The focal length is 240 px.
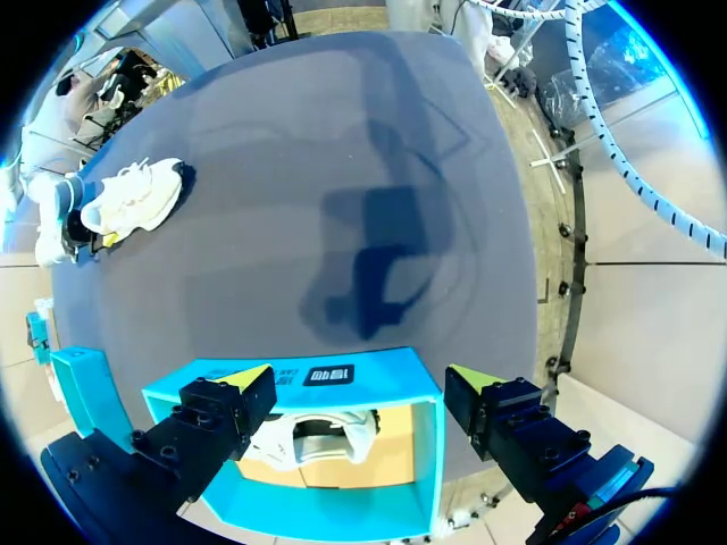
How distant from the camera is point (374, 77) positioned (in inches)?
12.63

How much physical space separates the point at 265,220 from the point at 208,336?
212 mm

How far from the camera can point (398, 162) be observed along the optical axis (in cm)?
32.5

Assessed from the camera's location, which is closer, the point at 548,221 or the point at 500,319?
the point at 500,319

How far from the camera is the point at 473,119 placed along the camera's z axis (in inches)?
12.71

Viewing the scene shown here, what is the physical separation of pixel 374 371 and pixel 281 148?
34.8 centimetres

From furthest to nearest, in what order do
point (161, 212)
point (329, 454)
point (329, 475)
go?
point (329, 475) > point (161, 212) > point (329, 454)

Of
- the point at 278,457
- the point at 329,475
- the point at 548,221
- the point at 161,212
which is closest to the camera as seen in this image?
the point at 278,457

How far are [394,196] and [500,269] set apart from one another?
0.20 m

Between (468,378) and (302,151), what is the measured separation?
1.184 ft

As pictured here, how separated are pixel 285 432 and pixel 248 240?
0.873 feet

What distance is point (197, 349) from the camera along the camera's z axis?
330mm

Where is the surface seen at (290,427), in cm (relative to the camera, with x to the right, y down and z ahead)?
(-7.9, 16.6, 22.1)

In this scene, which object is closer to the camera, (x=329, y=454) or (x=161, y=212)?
(x=329, y=454)

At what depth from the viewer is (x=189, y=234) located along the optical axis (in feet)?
1.07

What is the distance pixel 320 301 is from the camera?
1.078ft

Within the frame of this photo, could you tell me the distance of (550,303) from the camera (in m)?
1.11

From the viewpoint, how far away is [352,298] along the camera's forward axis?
0.33 meters

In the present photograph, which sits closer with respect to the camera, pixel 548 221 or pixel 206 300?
pixel 206 300

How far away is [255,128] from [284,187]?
139mm

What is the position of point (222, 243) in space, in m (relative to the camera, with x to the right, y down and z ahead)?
(-0.217, -0.054, 0.327)

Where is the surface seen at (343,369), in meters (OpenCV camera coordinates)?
(-0.022, 0.110, 0.275)

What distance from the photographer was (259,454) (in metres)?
0.23
